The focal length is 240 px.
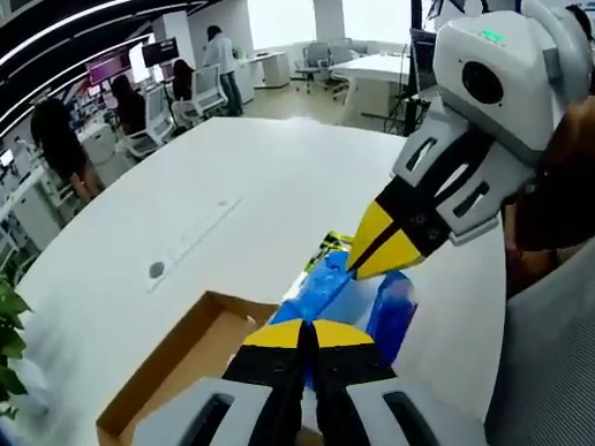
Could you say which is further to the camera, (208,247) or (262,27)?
(262,27)

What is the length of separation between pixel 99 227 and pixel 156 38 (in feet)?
20.550

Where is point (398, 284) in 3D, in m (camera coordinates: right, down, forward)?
(0.065, 0.040, 0.145)

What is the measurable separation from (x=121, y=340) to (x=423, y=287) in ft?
1.707

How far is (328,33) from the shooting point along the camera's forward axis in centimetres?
370.7

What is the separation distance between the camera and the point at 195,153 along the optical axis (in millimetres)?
779

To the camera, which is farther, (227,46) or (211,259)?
(227,46)

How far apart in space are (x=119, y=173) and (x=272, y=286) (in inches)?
115.21

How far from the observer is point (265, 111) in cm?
335.6

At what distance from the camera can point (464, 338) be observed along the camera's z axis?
258 millimetres

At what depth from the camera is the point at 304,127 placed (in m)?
0.807

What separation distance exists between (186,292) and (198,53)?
6.581 metres

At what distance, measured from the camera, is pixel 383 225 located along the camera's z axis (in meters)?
0.141

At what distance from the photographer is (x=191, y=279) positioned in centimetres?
40.1

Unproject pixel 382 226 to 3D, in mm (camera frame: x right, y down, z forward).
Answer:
(51, 2, 142)

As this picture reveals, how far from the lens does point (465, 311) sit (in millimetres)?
286

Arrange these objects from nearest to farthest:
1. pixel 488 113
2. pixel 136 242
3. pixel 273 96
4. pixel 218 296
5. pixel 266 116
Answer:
pixel 488 113 < pixel 218 296 < pixel 136 242 < pixel 266 116 < pixel 273 96

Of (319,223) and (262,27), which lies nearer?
(319,223)

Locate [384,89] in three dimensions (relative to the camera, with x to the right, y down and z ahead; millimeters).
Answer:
(1005, -1557, 2408)

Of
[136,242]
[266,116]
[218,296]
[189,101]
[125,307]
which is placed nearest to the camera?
[218,296]

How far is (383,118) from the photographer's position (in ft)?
9.032

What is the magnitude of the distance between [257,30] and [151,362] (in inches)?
234.63

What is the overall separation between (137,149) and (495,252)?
274.3 cm
